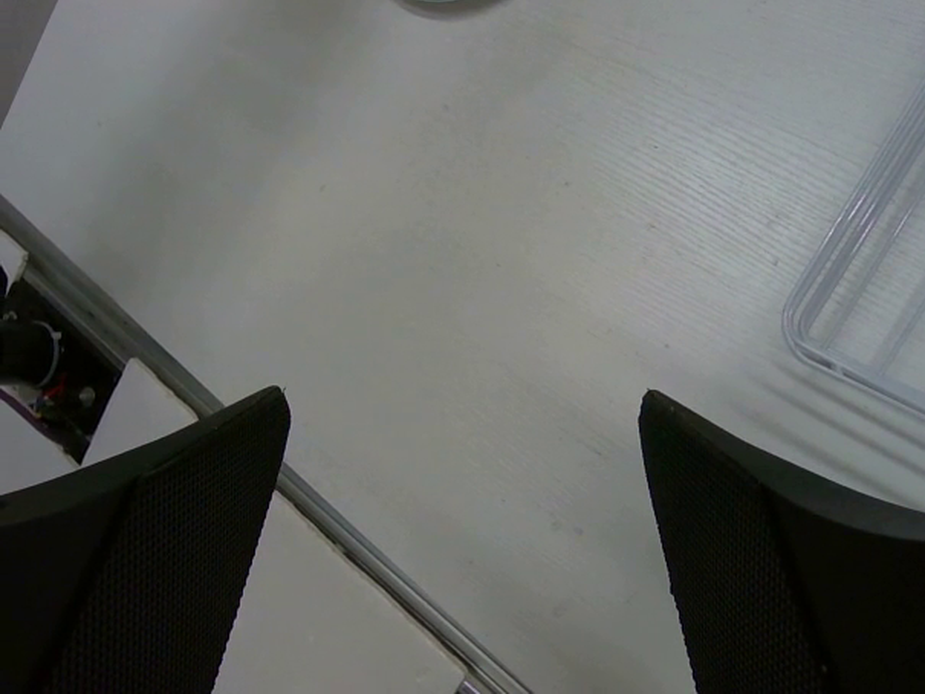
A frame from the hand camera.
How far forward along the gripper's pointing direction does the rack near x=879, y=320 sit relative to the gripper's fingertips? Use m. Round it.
0.14 m
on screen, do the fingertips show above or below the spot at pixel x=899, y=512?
above
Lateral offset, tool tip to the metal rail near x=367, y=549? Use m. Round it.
left: 0.09 m
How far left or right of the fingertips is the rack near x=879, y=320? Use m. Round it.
right: 0.22 m
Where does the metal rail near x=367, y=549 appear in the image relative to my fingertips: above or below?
below
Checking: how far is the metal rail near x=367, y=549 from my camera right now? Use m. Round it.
0.45 m
